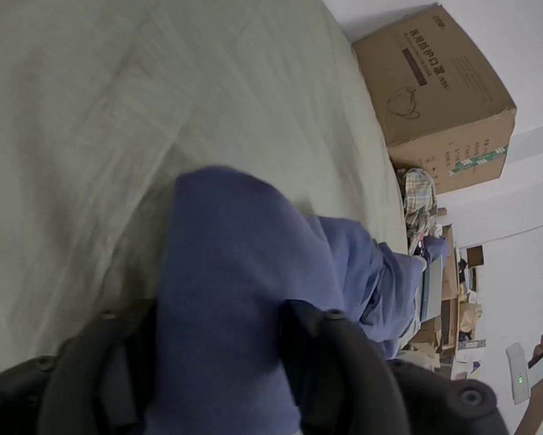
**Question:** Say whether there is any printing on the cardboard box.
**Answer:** Yes, the cardboard box has dark printing on it.

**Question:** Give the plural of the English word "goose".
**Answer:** The plural of "goose" is "geese".

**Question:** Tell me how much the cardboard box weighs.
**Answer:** I can't tell the box's weight from a photo.

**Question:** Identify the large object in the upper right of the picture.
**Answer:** It is a brown cardboard box.

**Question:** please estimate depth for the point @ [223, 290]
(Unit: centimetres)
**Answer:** 10.5 cm.

